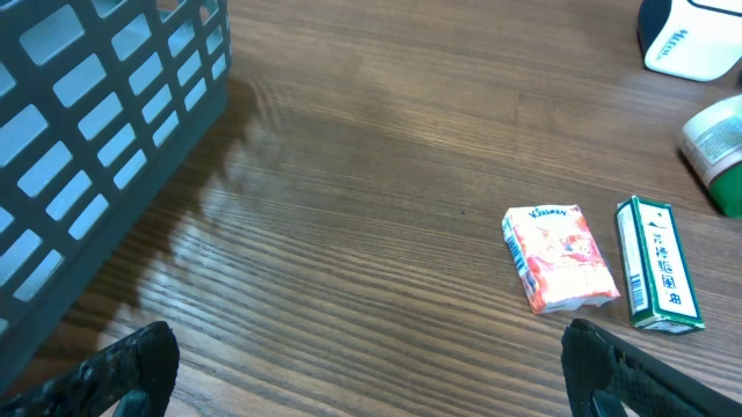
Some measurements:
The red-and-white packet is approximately 5.4 centimetres in width.
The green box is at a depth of 24.7 centimetres.
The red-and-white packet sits 24.6 centimetres from the camera.
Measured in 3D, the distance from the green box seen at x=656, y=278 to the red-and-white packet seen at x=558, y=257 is 6.9 centimetres.
